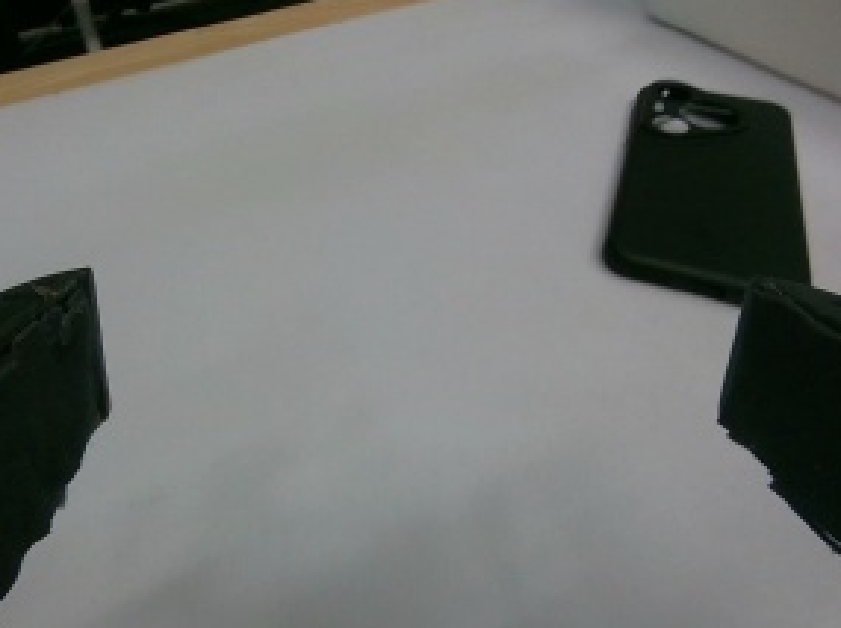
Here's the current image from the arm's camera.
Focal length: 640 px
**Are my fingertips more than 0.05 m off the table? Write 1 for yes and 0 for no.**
1

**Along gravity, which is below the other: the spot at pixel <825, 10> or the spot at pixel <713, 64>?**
The spot at pixel <713, 64> is lower.

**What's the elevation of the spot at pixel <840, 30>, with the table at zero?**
It's 0.038 m up.

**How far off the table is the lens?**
The camera is at 0.184 m.

